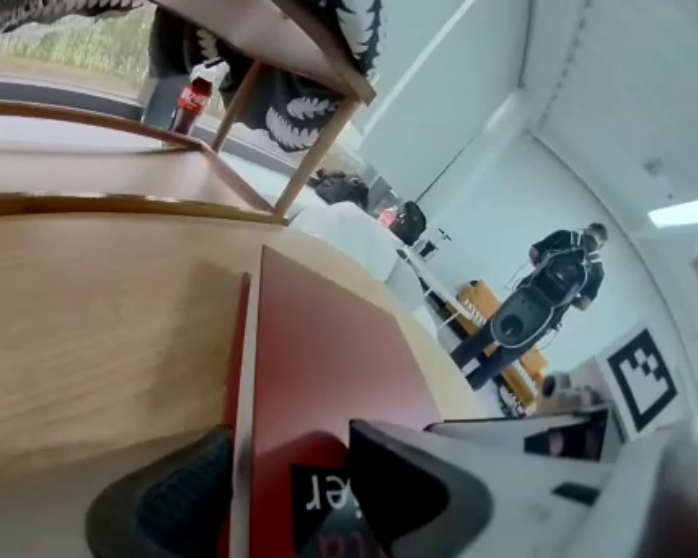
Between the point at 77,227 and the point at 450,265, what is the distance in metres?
3.82

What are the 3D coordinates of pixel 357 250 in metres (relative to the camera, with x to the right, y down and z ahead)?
(0.039, -0.118, 1.032)

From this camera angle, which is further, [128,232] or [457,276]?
[457,276]

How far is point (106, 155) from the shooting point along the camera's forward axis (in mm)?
222

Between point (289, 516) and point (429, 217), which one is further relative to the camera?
point (429, 217)

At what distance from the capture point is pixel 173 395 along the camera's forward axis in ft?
0.28

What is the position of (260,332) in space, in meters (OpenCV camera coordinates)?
(-0.041, 0.025, 0.106)

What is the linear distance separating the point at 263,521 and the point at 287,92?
500mm

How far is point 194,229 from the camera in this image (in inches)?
7.76

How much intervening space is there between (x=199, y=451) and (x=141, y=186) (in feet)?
0.98

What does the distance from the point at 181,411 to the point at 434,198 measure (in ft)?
9.65

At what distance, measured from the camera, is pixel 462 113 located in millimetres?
1743

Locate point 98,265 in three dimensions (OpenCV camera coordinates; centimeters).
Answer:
(-14.5, -1.2, 9.8)

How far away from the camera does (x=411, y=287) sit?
1.20 metres

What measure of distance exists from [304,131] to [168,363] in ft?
1.32

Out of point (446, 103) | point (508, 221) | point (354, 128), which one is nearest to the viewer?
point (354, 128)

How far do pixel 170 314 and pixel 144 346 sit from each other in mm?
29

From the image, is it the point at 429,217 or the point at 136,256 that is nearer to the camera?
the point at 136,256

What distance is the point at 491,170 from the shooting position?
10.276 ft

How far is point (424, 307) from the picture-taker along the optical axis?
126.8 centimetres

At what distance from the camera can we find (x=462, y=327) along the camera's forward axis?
3.08 meters

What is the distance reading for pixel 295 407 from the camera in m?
0.09

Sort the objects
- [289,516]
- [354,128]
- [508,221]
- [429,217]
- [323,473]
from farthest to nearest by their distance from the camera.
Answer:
[508,221] > [429,217] > [354,128] > [323,473] > [289,516]
